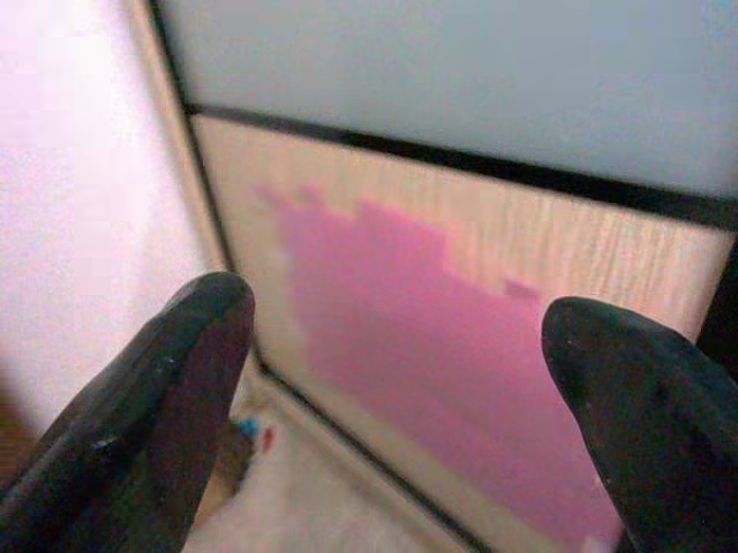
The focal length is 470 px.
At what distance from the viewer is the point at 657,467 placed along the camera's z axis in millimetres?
68

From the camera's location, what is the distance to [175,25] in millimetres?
716

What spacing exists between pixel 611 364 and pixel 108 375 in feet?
0.254

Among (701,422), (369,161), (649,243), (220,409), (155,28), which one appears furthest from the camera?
(155,28)

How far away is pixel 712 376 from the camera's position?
0.066 meters

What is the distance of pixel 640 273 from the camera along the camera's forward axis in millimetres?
352

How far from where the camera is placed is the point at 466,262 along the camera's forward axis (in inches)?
19.00

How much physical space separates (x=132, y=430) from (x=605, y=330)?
0.244 feet

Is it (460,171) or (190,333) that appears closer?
(190,333)

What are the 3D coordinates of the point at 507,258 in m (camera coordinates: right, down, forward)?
(0.126, -0.016, 0.441)

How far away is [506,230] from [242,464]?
0.916 m

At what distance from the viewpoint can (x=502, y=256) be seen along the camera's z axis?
0.445 metres

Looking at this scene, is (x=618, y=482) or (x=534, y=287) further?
(x=534, y=287)

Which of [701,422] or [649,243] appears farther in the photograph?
[649,243]

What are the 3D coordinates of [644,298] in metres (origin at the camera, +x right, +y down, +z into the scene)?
(0.207, 0.018, 0.359)

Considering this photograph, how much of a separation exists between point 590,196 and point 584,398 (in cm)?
31.0

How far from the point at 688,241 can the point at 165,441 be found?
35.5cm

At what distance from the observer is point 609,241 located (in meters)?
0.359

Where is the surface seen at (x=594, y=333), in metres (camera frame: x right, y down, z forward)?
(0.040, 0.010, 0.084)

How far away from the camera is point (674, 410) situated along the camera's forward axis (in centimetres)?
6.4

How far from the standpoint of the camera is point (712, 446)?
0.190 feet

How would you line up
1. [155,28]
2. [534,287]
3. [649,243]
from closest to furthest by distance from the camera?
[649,243] → [534,287] → [155,28]

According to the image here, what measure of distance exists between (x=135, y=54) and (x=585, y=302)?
883 mm
